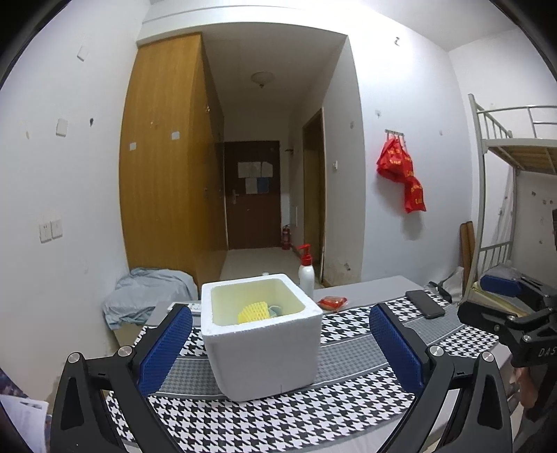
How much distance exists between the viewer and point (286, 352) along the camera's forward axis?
29.1 cm

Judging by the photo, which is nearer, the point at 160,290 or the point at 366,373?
the point at 366,373

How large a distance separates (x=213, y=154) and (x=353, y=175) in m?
1.855

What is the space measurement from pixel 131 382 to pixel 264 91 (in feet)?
11.047

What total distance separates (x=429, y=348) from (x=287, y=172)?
163.07 inches

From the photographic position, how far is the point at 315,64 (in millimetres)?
1751

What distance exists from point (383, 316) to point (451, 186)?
7.738ft

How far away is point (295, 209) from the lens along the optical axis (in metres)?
3.656

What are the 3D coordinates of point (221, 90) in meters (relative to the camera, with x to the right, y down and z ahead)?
(-0.824, -2.156, 2.392)

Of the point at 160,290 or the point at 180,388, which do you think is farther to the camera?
the point at 160,290

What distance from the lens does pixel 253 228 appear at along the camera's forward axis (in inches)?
161.96

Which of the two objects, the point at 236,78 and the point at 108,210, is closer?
the point at 108,210

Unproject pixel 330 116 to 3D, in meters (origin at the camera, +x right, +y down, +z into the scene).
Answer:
(0.522, -1.291, 1.892)

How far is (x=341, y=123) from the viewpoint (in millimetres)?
1689

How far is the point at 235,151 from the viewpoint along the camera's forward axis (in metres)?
3.737

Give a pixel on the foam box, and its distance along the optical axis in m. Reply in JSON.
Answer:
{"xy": [264, 355], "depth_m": 0.279}

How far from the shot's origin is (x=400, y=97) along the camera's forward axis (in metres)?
1.338

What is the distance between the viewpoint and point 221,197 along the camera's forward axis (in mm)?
3376
